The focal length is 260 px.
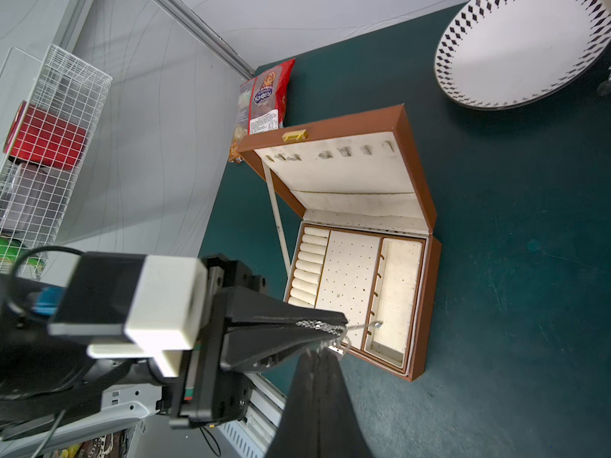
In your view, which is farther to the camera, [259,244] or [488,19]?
[259,244]

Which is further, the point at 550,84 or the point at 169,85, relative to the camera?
the point at 169,85

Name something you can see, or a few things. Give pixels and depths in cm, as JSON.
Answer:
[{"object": "jewelry box", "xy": [428, 301], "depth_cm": 34.0}]

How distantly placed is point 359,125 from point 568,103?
31.5 centimetres

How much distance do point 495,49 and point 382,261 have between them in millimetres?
365

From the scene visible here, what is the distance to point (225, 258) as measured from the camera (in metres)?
0.20

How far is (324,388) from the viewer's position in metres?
0.07

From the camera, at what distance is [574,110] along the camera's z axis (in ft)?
1.04

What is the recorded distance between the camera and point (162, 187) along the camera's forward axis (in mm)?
723

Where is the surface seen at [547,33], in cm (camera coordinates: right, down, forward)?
(35.0, -26.4, 35.2)

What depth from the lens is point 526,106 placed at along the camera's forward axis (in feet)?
1.16

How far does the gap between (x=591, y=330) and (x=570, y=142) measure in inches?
8.39

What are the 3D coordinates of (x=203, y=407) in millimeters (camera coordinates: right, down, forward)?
(-57, 93, 149)

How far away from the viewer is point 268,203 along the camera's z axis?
635 mm

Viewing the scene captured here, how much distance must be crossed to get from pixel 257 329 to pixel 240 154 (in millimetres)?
260

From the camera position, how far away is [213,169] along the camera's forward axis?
0.82m

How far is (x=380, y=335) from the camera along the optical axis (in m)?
0.35

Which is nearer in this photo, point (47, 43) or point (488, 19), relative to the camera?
point (488, 19)
